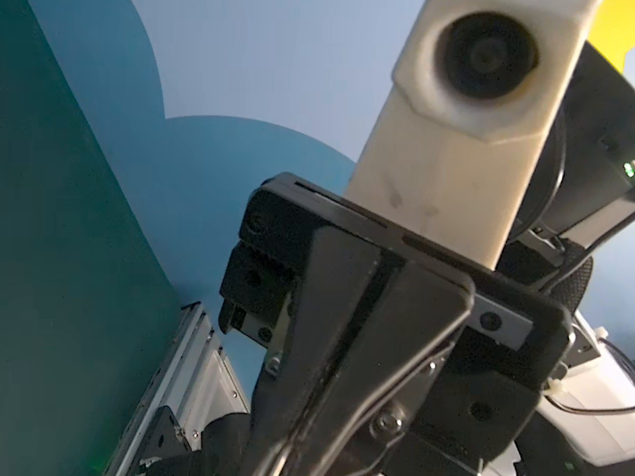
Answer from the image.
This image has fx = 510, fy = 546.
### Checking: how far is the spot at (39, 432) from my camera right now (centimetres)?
approximately 36.0 centimetres

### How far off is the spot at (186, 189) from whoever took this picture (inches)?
approximately 26.4 inches

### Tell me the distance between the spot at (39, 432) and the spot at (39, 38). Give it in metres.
approximately 0.408 metres

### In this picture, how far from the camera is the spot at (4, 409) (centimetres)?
approximately 33.6 centimetres

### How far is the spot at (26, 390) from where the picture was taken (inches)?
approximately 14.2 inches

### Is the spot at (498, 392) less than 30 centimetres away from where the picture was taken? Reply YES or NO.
YES

